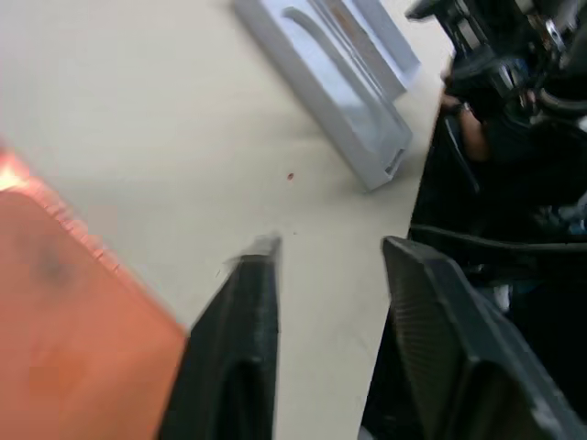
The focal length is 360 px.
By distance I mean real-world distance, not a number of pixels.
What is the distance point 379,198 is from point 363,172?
0.03m

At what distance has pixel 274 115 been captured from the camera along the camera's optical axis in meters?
0.24

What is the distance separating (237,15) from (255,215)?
14.6cm

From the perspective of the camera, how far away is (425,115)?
412 mm

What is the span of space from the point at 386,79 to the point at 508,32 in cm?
13.5

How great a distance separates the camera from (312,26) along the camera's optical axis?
0.948 feet

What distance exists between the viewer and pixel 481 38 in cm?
22.8

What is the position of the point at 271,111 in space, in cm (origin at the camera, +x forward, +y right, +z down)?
(23.8, -1.2, -7.3)

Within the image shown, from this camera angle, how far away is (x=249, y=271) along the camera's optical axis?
76 mm

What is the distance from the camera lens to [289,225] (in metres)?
0.22

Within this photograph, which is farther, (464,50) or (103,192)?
(464,50)

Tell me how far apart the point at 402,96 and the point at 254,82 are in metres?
0.20

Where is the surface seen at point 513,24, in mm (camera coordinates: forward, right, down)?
(217, 136, -121)

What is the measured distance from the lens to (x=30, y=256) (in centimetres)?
10.7

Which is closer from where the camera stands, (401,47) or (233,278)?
(233,278)

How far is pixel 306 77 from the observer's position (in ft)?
0.85
